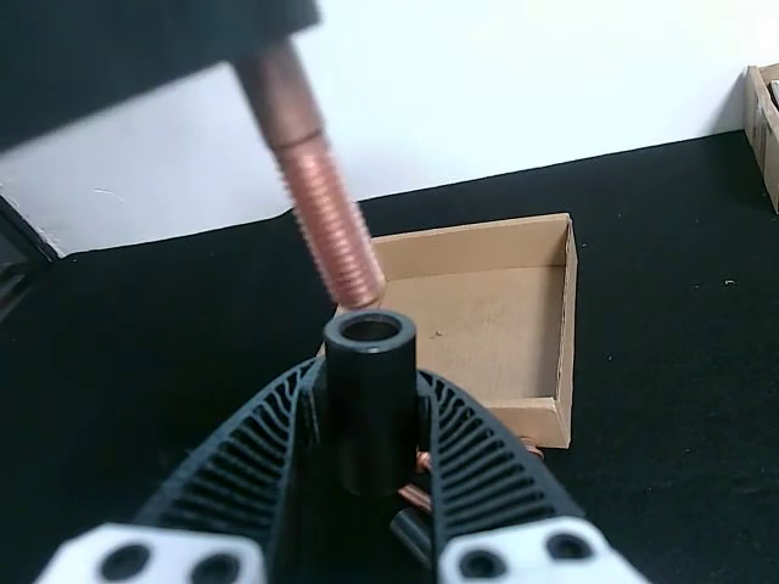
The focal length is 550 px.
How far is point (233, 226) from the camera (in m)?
0.620
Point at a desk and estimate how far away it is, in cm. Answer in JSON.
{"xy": [682, 318], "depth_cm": 32.8}
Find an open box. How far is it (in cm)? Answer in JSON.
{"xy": [482, 318], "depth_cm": 38.1}
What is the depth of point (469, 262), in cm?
41.5
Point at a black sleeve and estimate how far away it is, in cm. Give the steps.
Position in the image: (365, 389)
Opposite edges: (369, 309), (377, 494)
Size in the image = sqrt((377 - 369)**2 + (494 - 309)**2) = 185 px
Physical size ~ 4.2 cm
Distance from the camera = focal length * physical size / size in the image = 550 * 4.2 / 185 = 12.5 cm
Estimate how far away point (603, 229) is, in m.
0.405
